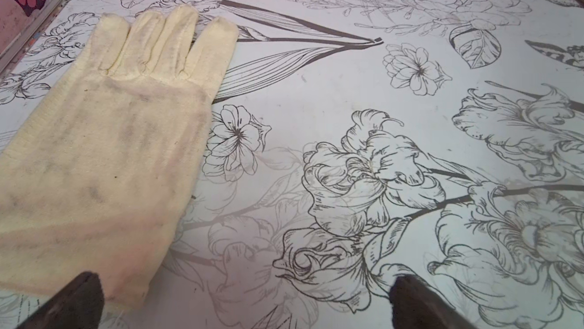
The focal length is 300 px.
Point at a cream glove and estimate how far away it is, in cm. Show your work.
Location: (93, 156)
Endpoints: (20, 293), (218, 18)
Size in pixels = √((218 - 20)² + (293 - 18)²) = 339 px
Physical size ≈ 23.8 cm
Distance = focal length · physical size / size in pixels = 300 · 23.8 / 339 = 21.1 cm
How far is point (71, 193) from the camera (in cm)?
18.4
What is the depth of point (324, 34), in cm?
30.0
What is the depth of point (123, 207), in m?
0.178
